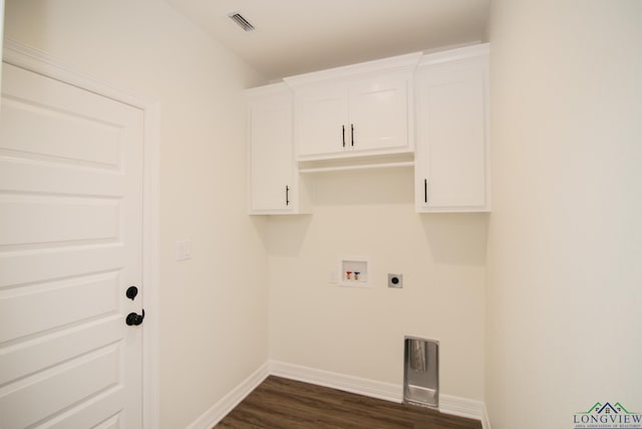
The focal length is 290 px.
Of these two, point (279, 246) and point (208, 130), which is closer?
point (208, 130)

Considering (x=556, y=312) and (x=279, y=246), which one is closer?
(x=556, y=312)

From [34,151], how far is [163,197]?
64cm

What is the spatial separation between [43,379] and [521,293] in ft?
6.98

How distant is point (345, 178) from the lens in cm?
265

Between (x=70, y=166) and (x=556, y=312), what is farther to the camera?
(x=70, y=166)

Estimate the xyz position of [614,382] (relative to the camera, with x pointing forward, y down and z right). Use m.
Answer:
(0.63, 0.37, 0.65)

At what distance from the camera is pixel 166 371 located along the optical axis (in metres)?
1.82

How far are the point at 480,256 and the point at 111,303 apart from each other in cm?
248

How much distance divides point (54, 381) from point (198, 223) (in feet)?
3.58

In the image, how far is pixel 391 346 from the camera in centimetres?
249

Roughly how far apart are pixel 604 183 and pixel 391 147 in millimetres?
1512

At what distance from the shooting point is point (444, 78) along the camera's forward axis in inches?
78.6

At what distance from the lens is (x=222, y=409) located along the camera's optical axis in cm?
226

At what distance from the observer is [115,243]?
1.56 metres

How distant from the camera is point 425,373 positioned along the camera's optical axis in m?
2.41

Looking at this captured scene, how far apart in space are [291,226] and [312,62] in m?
1.54

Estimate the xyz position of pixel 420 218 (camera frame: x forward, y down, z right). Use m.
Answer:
(2.40, 0.03, 0.84)

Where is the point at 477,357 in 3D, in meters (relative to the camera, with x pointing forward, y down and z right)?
(2.24, 1.11, 1.23)

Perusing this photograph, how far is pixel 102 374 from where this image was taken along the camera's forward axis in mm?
1486

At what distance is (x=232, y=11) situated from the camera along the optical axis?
1911mm

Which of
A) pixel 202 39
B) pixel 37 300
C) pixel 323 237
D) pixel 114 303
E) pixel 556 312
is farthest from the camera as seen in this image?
pixel 323 237

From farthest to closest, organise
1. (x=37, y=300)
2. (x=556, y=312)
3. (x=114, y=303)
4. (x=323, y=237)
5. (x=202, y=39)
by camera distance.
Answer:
(x=323, y=237)
(x=202, y=39)
(x=114, y=303)
(x=37, y=300)
(x=556, y=312)
